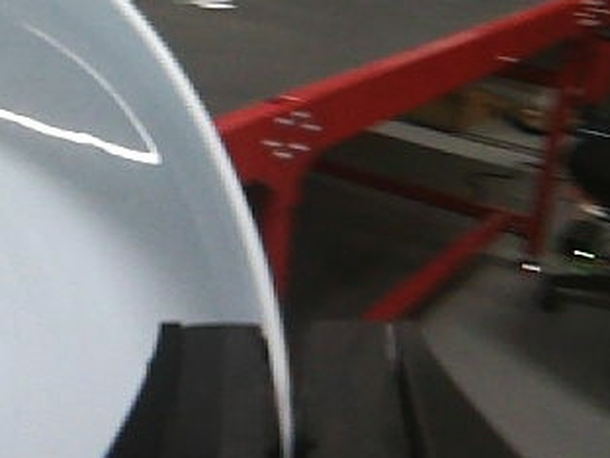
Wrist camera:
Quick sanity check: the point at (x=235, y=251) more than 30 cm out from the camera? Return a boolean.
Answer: false
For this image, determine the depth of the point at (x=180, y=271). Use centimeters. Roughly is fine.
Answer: 16 cm
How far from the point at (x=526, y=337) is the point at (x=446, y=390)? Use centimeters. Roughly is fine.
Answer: 224 cm
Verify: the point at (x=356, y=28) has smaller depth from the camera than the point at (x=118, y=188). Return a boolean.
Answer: false
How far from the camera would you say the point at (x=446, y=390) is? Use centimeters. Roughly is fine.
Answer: 10 cm
